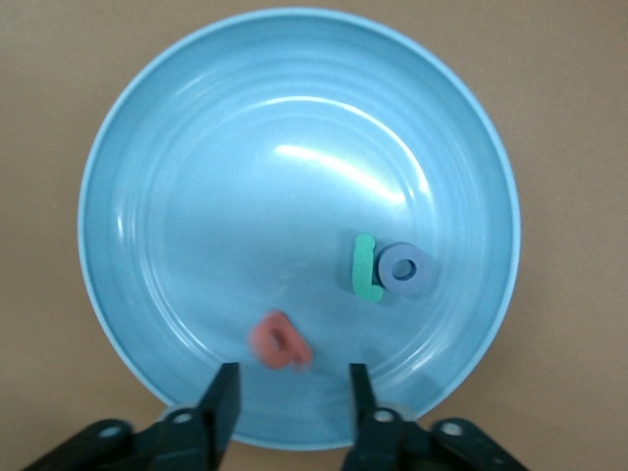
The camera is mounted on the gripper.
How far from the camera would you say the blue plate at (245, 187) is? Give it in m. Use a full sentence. Seen from the camera, the blue plate at (245, 187) lies at a depth of 0.186 meters.
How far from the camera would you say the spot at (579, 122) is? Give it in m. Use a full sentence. Seen from the camera, the spot at (579, 122) lies at a depth of 0.176 meters.
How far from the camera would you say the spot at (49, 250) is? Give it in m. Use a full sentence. Seen from the camera, the spot at (49, 250) lies at a depth of 0.203 meters.
